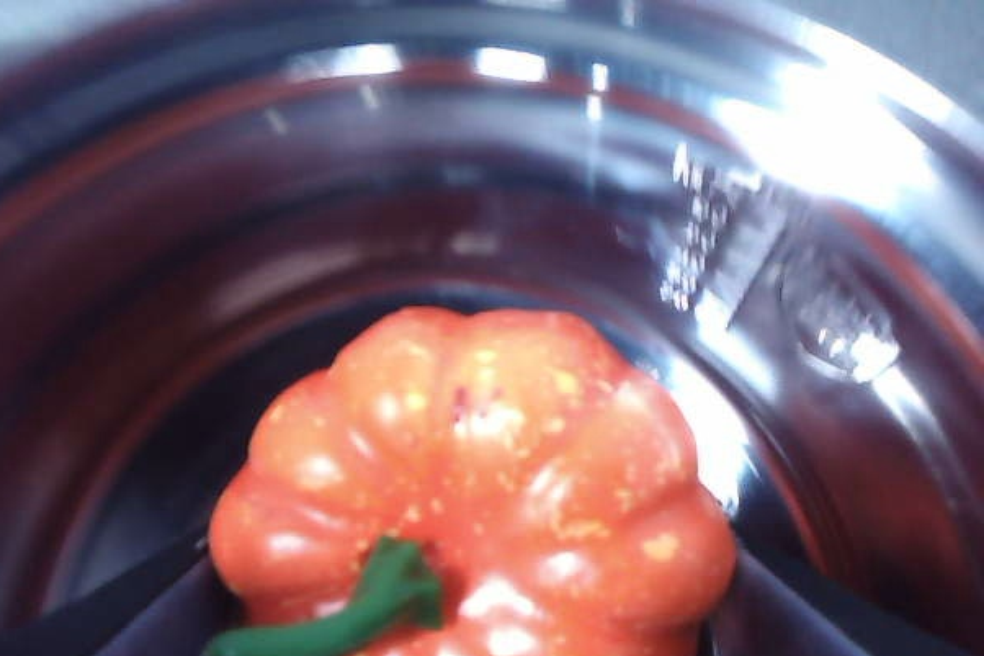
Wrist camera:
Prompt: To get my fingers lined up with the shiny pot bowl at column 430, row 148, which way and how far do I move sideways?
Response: Left by 9 millimeters.

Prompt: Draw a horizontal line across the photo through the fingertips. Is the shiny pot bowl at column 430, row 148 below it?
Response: No.

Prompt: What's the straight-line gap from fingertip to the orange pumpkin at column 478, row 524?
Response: 29 millimeters.

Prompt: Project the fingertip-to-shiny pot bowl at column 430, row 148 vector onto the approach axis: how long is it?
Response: 51 millimeters.

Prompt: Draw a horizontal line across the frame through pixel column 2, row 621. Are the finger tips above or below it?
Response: Above.

